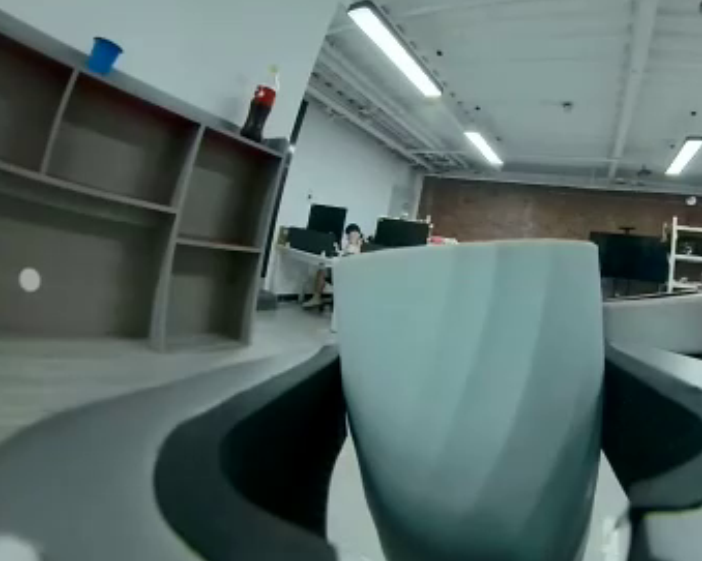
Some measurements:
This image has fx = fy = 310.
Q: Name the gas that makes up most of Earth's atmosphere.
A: Nitrogen
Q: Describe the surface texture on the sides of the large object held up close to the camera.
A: It has soft, slanting ridges that sweep down its sides.
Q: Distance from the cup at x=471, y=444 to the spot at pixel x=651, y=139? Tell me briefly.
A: The distance from the spot at pixel x=651, y=139 to the cup at x=471, y=444 is 4.42 m.
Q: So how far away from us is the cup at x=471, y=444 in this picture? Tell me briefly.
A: The distance from the camera to the cup at x=471, y=444 is 0.06 m.
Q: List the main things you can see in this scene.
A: Cups, a bottle, shelves, monitors, a person, ceiling lights, gripper jaws
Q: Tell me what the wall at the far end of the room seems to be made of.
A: The far wall looks like it is made of reddish-brown brick.
